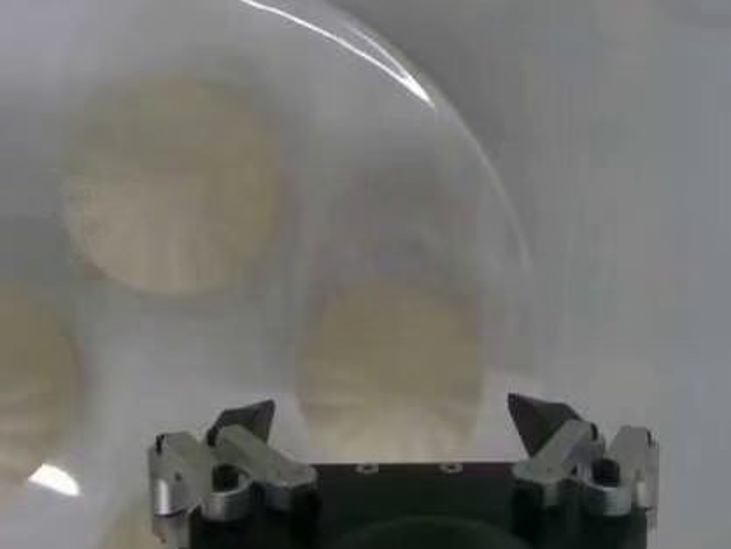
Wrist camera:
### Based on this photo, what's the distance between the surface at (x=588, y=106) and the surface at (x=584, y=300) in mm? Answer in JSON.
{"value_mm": 100}

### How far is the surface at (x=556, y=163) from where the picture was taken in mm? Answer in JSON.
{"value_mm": 290}

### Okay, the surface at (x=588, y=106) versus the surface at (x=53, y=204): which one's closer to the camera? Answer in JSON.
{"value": "surface at (x=53, y=204)"}

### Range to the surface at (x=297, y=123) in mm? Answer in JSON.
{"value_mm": 238}

